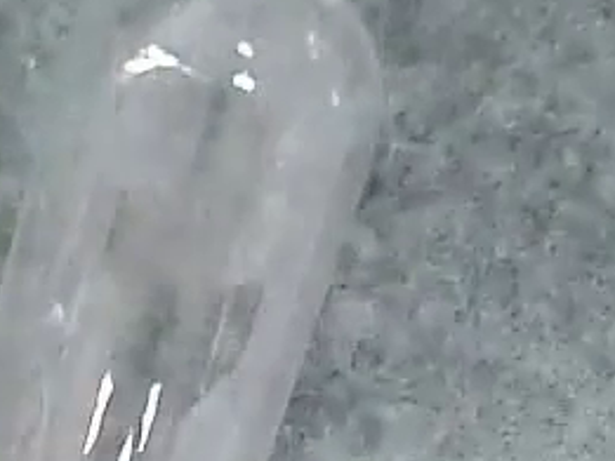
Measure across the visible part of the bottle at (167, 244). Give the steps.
True size ~ 4.9 cm
Edges: (27, 196), (321, 298)
Apparent size = sqrt((321 - 27)**2 + (298 - 196)**2) = 311 px
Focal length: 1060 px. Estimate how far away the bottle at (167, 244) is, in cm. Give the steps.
Depth = focal length * true size / apparent size = 1060 * 4.9 / 311 = 16.7 cm
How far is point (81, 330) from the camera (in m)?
0.167
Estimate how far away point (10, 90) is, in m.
0.155
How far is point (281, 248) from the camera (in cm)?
16.7
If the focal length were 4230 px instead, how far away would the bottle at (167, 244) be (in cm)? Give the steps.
Depth = focal length * true size / apparent size = 4230 * 4.9 / 311 = 66.6 cm
